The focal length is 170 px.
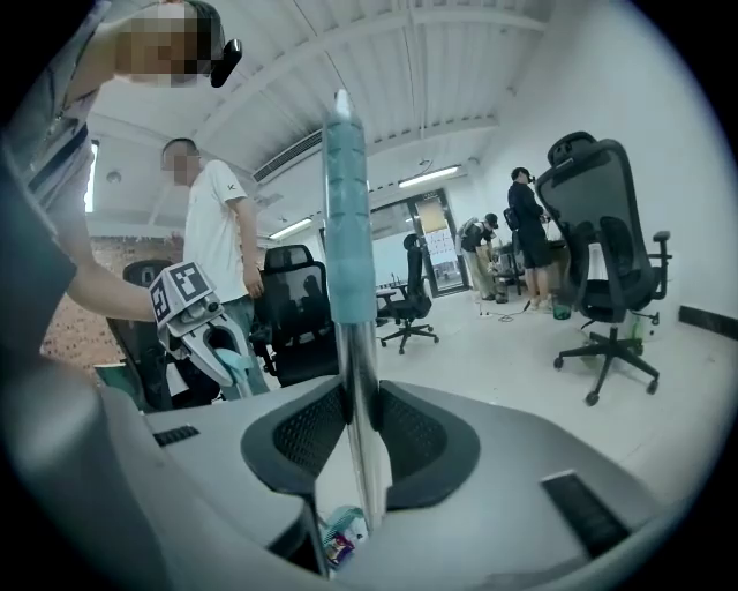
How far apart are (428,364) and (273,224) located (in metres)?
4.391

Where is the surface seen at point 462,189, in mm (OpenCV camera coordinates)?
(2310, -2347, 3381)

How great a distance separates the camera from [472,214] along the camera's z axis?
3378 millimetres

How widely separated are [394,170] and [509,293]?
3215mm

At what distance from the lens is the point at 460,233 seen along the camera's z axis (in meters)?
2.746

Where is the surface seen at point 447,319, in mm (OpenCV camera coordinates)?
(1192, 404, 2294)

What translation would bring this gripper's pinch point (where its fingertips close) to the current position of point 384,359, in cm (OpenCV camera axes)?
(21.3, 63.2, 153.9)

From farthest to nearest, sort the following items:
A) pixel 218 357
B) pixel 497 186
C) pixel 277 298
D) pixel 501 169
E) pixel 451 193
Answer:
pixel 451 193, pixel 497 186, pixel 501 169, pixel 277 298, pixel 218 357

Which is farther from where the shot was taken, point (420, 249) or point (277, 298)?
point (420, 249)

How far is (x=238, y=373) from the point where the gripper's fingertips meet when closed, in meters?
0.214

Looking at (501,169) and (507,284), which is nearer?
(501,169)

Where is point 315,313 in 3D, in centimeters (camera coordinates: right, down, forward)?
(-33.1, 15.6, 115.6)

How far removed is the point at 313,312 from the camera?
1.153 m

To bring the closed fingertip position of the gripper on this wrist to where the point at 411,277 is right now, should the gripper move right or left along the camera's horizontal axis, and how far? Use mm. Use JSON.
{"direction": "right", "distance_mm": 479}

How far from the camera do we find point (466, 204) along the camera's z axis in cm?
341.2

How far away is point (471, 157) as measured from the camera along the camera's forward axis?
2.865m

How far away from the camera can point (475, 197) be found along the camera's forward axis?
10.778 feet

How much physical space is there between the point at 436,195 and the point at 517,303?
3.128 meters

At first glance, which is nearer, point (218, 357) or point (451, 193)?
point (218, 357)

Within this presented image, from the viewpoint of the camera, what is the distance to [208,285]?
219mm

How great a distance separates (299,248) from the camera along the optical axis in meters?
1.201

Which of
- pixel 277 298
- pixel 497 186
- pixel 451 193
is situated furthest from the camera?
pixel 451 193

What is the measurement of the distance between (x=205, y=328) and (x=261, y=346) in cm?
72.9

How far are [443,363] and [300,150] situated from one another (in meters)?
2.777

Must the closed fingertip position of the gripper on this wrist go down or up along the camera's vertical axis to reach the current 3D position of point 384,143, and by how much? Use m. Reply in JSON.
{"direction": "up", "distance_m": 2.355}

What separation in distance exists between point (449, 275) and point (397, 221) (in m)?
1.881

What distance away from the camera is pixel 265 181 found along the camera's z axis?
2087 millimetres
